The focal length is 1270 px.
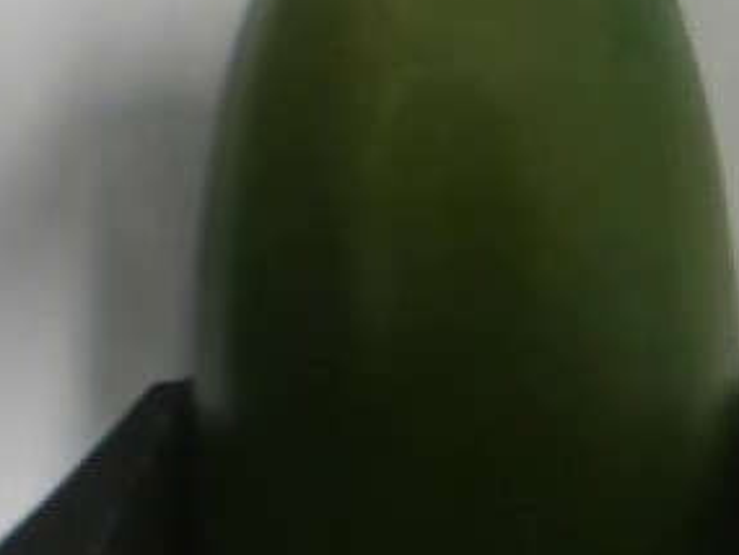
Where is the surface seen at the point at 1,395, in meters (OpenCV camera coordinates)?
(-0.037, 0.012, 0.133)

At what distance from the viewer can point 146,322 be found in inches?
5.09

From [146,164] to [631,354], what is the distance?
5.4 centimetres

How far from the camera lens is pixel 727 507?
0.333ft

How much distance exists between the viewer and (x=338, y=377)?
9.3 centimetres

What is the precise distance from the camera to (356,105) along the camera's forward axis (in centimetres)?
9.4

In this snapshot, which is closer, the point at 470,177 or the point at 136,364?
the point at 470,177

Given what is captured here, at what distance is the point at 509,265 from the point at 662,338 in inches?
0.56

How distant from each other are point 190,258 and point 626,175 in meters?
0.049

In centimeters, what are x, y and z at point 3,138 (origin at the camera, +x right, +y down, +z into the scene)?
(-3.5, -1.3, 12.5)

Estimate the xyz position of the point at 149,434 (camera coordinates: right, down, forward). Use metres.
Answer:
(-0.018, 0.013, 0.106)

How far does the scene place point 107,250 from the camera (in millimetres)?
127

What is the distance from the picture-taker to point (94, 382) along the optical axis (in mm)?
132

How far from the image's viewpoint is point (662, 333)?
0.096 meters

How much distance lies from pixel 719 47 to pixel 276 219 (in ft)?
0.155

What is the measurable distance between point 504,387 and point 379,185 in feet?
0.056

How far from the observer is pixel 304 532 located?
94mm

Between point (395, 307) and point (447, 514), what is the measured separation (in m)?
0.015

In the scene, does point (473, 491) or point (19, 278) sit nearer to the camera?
point (473, 491)

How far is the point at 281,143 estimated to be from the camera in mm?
98

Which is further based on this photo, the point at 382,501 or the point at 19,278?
the point at 19,278
